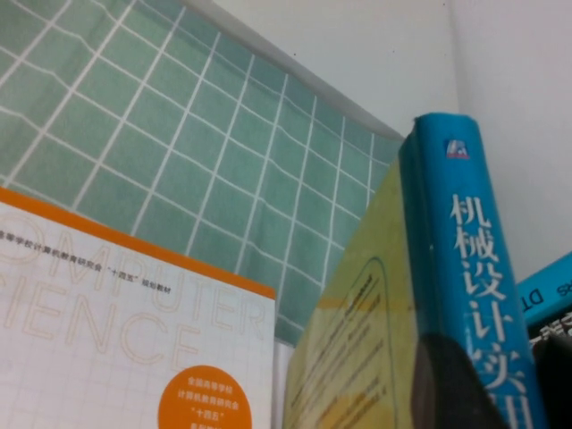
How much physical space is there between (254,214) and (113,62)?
0.174 meters

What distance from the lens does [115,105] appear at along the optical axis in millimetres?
432

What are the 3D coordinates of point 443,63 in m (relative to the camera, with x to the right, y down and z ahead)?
(0.228, -0.218, 0.754)

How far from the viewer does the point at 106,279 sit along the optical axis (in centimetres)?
31.6

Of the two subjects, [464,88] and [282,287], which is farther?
[464,88]

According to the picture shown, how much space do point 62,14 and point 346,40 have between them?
1.082 ft

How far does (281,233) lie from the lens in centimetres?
44.7

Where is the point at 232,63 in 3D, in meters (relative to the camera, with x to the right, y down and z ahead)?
(-0.047, -0.159, 0.546)

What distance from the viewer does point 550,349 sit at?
0.359ft

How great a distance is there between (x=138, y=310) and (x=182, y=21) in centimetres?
33.2

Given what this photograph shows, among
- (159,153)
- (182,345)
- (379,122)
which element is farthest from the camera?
(379,122)

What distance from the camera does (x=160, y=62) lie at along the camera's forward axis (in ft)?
1.597

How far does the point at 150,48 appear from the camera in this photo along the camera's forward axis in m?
0.488

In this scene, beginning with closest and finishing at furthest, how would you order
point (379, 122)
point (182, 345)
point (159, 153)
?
point (182, 345), point (159, 153), point (379, 122)

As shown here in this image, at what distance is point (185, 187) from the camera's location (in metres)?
0.427

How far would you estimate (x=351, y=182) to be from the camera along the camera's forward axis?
53.8 centimetres

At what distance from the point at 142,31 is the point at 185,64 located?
0.153 feet

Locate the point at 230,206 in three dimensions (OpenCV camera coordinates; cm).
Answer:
(-4.0, -1.1, 43.9)

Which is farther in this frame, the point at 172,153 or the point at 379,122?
the point at 379,122

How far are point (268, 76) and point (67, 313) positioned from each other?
1.173ft

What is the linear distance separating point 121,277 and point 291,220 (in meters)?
0.178

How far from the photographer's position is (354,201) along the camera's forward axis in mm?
521

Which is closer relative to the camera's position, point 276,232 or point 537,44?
point 276,232
